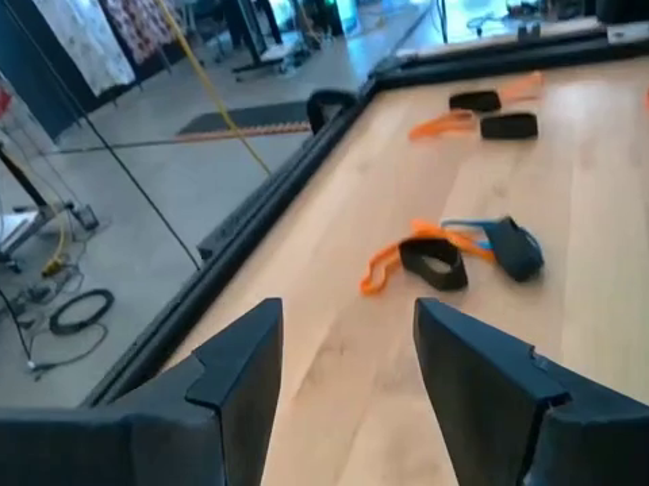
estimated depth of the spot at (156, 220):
2540 millimeters
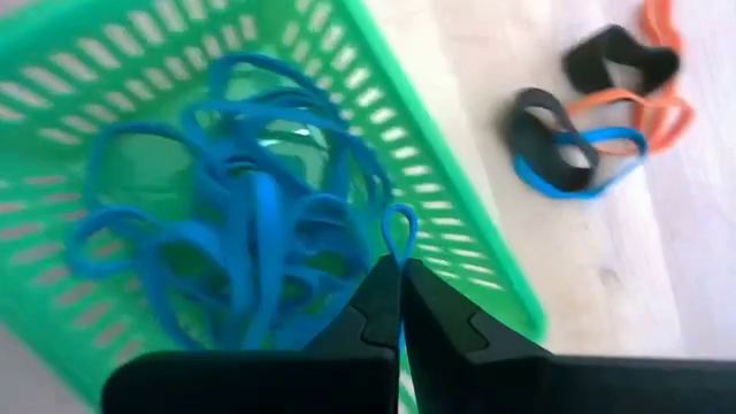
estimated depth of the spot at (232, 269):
128 millimeters
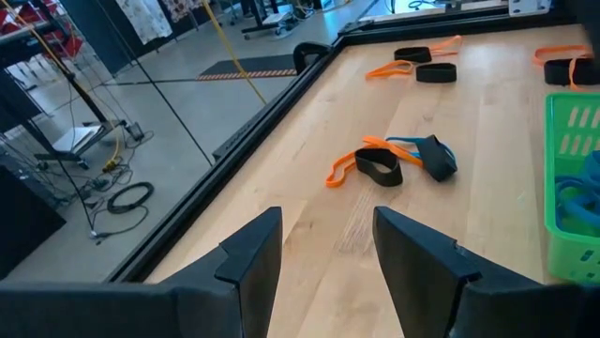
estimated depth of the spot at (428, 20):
568 millimeters
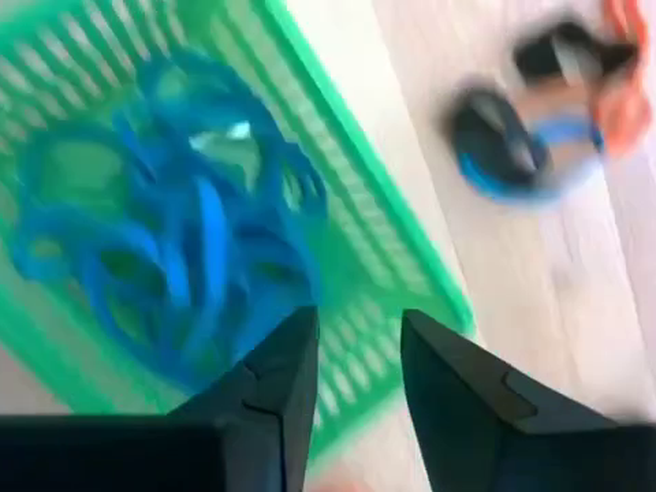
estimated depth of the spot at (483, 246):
215 millimeters
